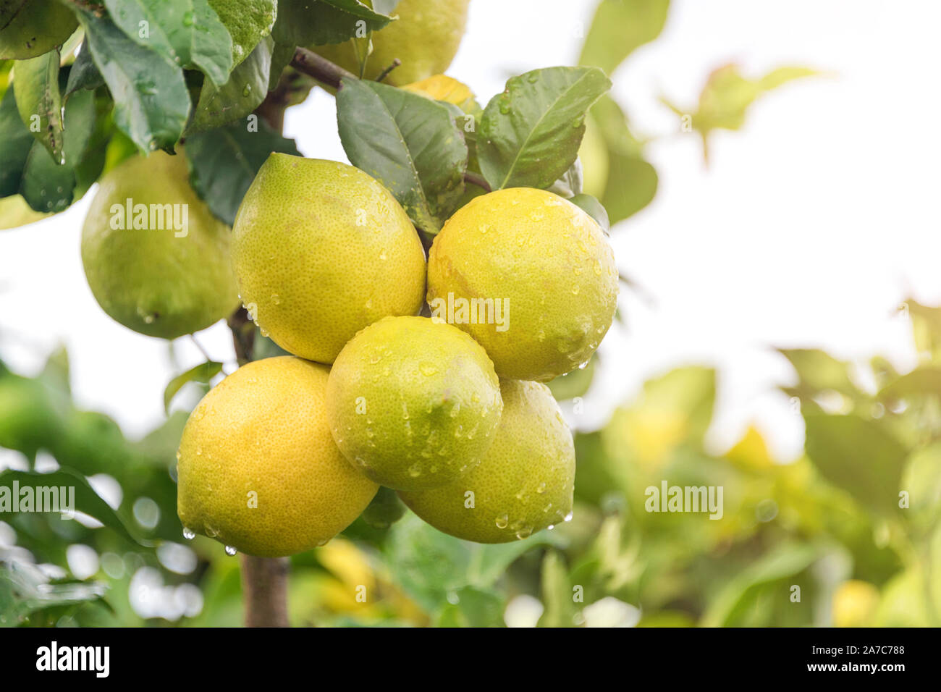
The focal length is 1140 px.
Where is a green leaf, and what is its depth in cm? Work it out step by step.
Position in the image: (404, 148)
Edge pixels: (344, 78), (454, 208)
Size in pixels = sqrt((454 - 344)^2 + (208 - 78)^2) = 170 px
Physical size ≈ 6.4 cm
Depth = focal length * physical size / size in pixels = 1140 * 6.4 / 170 = 42.9 cm
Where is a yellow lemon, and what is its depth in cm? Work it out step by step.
Position in the image: (323, 255)
Edge pixels: (266, 161), (367, 323)
Size in pixels = sqrt((367 - 266)^2 + (323 - 161)^2) = 191 px
Physical size ≈ 6.6 cm
Depth = focal length * physical size / size in pixels = 1140 * 6.6 / 191 = 39.4 cm
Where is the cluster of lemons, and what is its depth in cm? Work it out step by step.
Position in the image: (396, 365)
Edge pixels: (178, 496), (603, 240)
Size in pixels = sqrt((603 - 178)^2 + (496 - 240)^2) = 496 px
Physical size ≈ 17.2 cm
Depth = focal length * physical size / size in pixels = 1140 * 17.2 / 496 = 39.5 cm
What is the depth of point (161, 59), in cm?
33.2
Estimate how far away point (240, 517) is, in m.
0.394
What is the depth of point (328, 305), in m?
0.397
